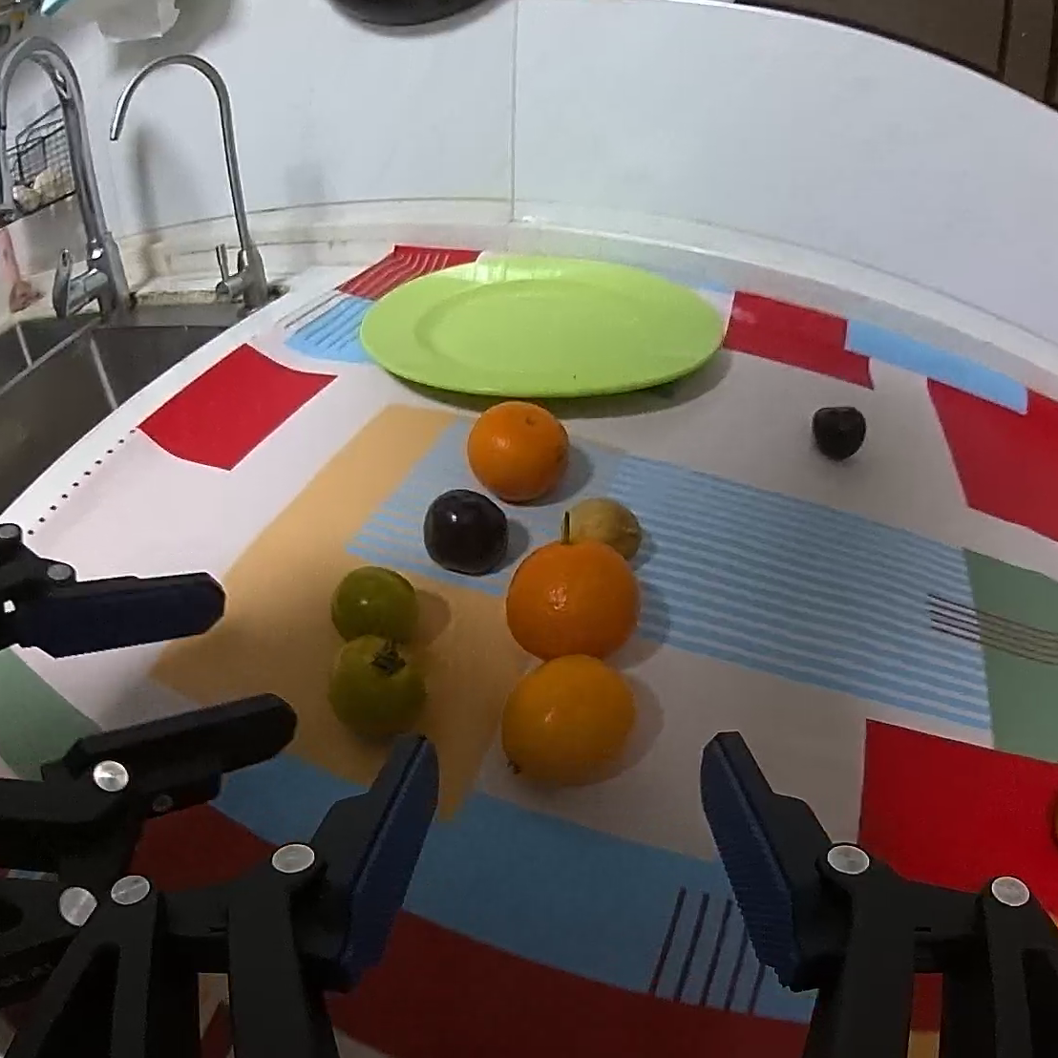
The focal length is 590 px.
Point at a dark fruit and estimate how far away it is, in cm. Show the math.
Position in the image: (462, 526)
Edges: (423, 531), (507, 531)
Span in pixels = 507 − 423 = 84 px
Real span ≈ 3.0 cm
Distance from the camera = focal length × real span ÷ span in pixels = 590 × 3.0 ÷ 84 = 21.1 cm
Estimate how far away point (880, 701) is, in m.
0.181
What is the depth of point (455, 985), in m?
0.120
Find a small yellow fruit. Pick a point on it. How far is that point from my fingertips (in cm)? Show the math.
Where the fingertips would meet: pixel (573, 748), depth ≈ 12.9 cm
Small yellow fruit: pixel (605, 521), depth ≈ 20.0 cm
Forward = object depth − fingertip depth = 20.0 − 12.9 = 7.1 cm
Right of the fingertips ≈ 1.2 cm
Down from the fingertips ≈ -5.9 cm
Distance = √(forward² + right² + down²) = √(7.1² + 1.2² + (-5.9)²) = 9.3 cm
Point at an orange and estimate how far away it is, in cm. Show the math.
Position in the image: (515, 448)
Edges: (478, 417), (557, 482)
Span in pixels = √((557 − 478)² + (482 − 417)²) = 102 px
Real span ≈ 4.1 cm
Distance from the camera = focal length × real span ÷ span in pixels = 590 × 4.1 ÷ 102 = 23.7 cm
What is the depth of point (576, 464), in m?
0.258
